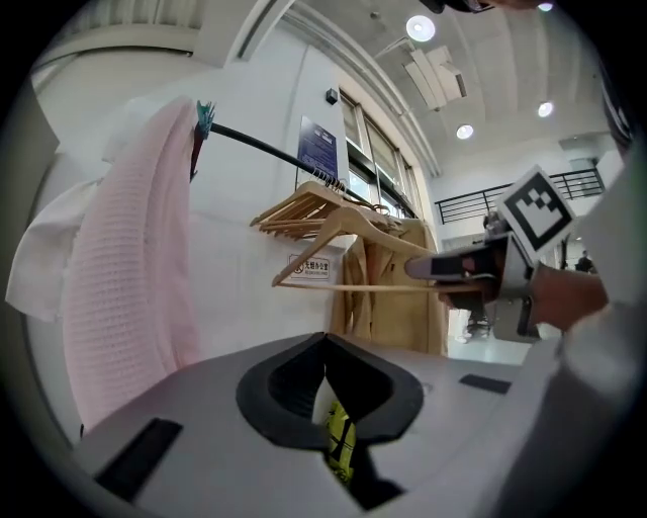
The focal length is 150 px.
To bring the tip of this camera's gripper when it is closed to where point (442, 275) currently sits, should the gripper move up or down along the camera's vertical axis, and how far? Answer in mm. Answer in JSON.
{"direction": "up", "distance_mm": 34}

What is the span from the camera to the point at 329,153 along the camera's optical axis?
2.861 feet

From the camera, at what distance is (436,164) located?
327.0cm

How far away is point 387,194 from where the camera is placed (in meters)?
2.08

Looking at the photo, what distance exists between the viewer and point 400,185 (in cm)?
281.1

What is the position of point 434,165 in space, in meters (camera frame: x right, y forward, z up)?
(3.105, 3.349, 2.602)

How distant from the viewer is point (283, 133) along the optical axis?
0.68m

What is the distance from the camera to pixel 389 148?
299.7 centimetres

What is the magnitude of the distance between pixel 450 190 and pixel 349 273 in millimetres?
4547

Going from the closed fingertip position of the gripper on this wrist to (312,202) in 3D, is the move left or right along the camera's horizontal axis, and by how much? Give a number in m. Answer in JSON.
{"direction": "left", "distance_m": 0.046}

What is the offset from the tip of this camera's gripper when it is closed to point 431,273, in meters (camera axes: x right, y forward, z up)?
(0.115, 0.044, 0.035)

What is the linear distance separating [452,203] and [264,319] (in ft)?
15.81

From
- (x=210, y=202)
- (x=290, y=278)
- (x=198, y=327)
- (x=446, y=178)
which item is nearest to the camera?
(x=198, y=327)

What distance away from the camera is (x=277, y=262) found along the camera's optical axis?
62.5 cm

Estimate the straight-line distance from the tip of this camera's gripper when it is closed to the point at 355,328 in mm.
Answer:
637

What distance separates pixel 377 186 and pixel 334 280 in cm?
154.3

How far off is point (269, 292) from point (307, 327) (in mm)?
253

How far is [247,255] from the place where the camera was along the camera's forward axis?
54.7cm

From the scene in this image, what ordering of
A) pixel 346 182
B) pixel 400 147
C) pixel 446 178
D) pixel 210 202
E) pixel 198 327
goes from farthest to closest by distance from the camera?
pixel 446 178 → pixel 400 147 → pixel 346 182 → pixel 210 202 → pixel 198 327

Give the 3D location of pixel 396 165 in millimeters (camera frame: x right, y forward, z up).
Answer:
(1646, 2938, 2083)

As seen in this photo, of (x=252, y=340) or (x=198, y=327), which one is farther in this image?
(x=252, y=340)

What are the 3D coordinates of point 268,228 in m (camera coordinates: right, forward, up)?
(-0.205, 0.547, 0.112)

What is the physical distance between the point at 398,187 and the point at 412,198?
49.87 inches

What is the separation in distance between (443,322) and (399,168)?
3572 mm

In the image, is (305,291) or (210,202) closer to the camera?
(210,202)

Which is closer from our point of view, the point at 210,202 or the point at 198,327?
the point at 198,327

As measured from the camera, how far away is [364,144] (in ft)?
6.50
